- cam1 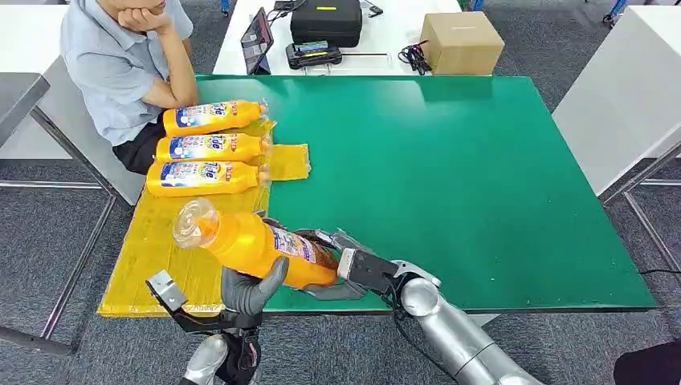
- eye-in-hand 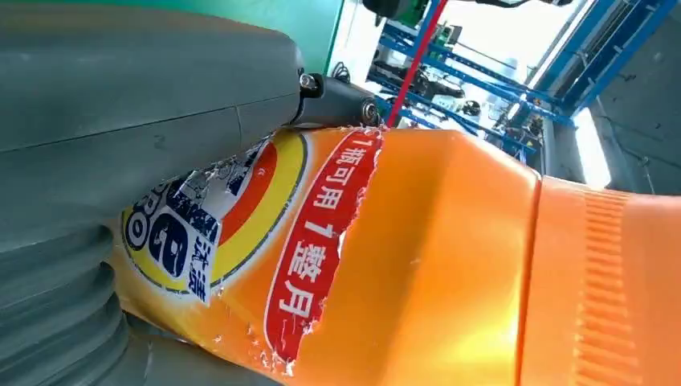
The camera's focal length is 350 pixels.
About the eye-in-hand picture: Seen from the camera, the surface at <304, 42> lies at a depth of 71.3cm.
